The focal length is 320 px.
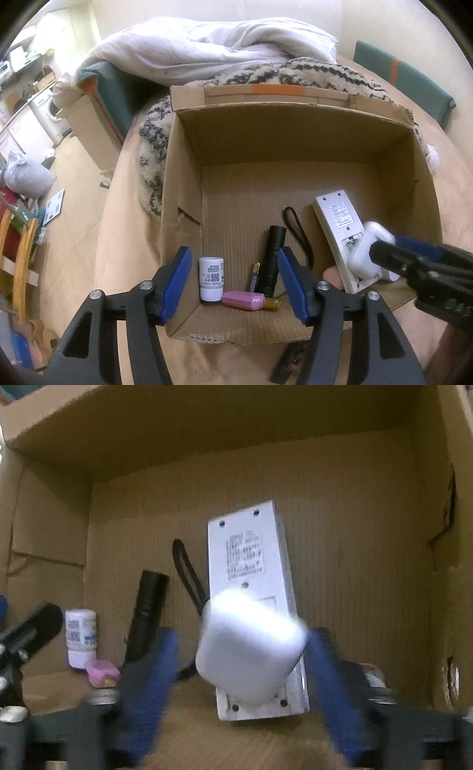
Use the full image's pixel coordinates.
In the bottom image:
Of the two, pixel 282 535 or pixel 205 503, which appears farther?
pixel 205 503

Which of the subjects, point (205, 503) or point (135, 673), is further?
point (205, 503)

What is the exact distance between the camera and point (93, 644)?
0.786 feet

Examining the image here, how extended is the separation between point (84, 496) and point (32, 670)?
0.521 feet

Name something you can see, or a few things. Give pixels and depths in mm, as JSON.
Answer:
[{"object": "white remote", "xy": [248, 553], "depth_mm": 178}, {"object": "small white bottle", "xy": [81, 636], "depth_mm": 233}, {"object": "black flashlight", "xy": [149, 610], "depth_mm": 217}, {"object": "white earbud case", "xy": [248, 647], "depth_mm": 109}]

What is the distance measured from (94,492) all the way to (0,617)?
5.82 inches

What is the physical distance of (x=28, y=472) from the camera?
0.204m

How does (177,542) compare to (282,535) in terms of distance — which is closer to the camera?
(282,535)

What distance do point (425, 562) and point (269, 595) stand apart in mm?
93

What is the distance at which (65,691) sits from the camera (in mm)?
194

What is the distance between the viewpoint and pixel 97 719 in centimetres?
7.0

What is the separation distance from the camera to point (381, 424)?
6.70 inches

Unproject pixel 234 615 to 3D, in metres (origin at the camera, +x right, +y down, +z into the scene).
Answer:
(-0.001, 0.013, 0.112)

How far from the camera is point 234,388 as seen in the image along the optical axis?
0.483 ft

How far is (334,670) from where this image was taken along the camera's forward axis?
0.089 meters

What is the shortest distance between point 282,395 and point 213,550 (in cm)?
9.8

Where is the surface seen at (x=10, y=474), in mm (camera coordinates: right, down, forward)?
(-172, -73, 189)

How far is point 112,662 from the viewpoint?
240mm
